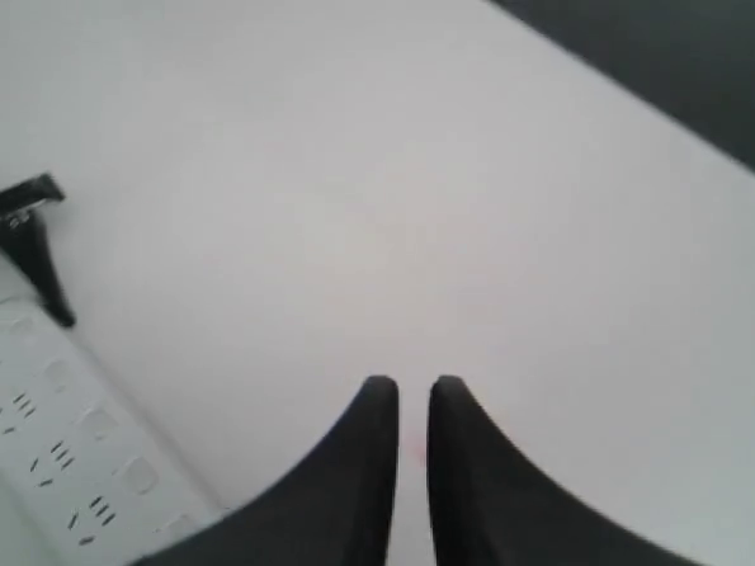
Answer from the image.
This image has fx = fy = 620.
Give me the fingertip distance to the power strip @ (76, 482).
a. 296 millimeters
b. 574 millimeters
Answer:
a. 296 millimeters
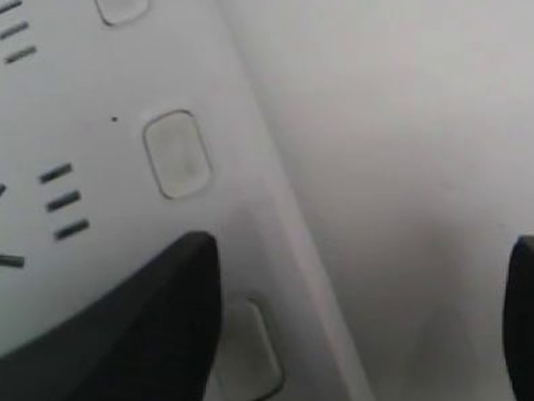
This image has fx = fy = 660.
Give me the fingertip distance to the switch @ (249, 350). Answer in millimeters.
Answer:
22 millimeters
